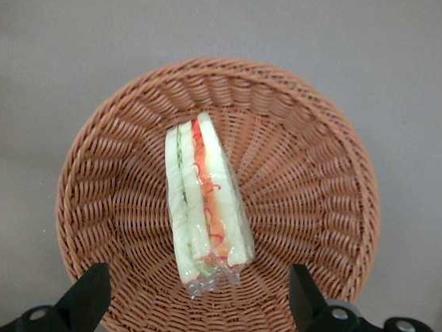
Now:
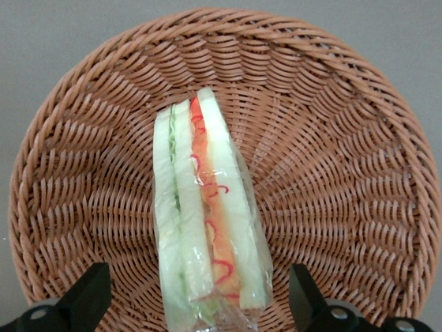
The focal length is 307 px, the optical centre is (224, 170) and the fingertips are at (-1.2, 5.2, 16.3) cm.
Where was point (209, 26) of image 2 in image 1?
[206, 70]
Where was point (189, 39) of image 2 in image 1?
[191, 78]
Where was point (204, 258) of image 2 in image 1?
[204, 232]
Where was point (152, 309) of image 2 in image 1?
[163, 285]
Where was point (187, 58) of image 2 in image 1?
[190, 91]
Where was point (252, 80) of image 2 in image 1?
[239, 105]
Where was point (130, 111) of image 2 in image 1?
[146, 129]
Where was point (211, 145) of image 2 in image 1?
[208, 156]
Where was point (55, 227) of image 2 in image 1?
[89, 219]
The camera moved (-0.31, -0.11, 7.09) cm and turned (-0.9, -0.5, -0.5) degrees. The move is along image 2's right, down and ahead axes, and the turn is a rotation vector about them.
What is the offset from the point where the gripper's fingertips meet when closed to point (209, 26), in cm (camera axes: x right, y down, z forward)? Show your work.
Same point in image 1: (206, 70)
Lens distortion: small
Corrected for the turn = (206, 70) rotated by (0.9, 0.5, 0.5) degrees = (209, 65)
Shift in y = 65 − 26 = 39 px
Pixels from centre = 65 − 170 = -105 px
Depth = (focal length × move down − pixels from centre × move ahead) ÷ shift = (307 × (-0.11) − (-105) × 7.09) ÷ 39 = (-33.77 − (-744.45)) ÷ 39 = 710.68 ÷ 39 = 18.2 cm
Right of the camera = (x − centre x) × depth ÷ focal length = (209 − 224) × 18.2 ÷ 307 = -0.9 cm
Down from the camera = (y − centre y) × depth ÷ focal length = (26 − 170) × 18.2 ÷ 307 = -8.5 cm
From the fingertips = (right, down, depth) − fingertips = (-0.9, -8.5, 18.2) − (-1.2, 5.2, 16.3) = (0.3, -13.7, 1.9) cm
Would the fingertips close on that exact spot? no
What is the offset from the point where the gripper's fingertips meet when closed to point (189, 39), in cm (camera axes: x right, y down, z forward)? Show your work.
Same point in image 1: (191, 78)
Lens distortion: small
Corrected for the turn = (191, 78) rotated by (0.9, 0.5, 0.5) degrees = (194, 73)
Shift in y = 73 − 39 = 34 px
Pixels from centre = 73 − 170 = -97 px
Depth = (focal length × move down − pixels from centre × move ahead) ÷ shift = (307 × (-0.11) − (-97) × 7.09) ÷ 34 = (-33.77 − (-687.73)) ÷ 34 = 653.96 ÷ 34 = 19.2 cm
Right of the camera = (x − centre x) × depth ÷ focal length = (189 − 224) × 19.2 ÷ 307 = -2.2 cm
Down from the camera = (y − centre y) × depth ÷ focal length = (39 − 170) × 19.2 ÷ 307 = -8.2 cm
From the fingertips = (right, down, depth) − fingertips = (-2.2, -8.2, 19.2) − (-1.2, 5.2, 16.3) = (-1.0, -13.4, 2.9) cm
Would the fingertips close on that exact spot? no
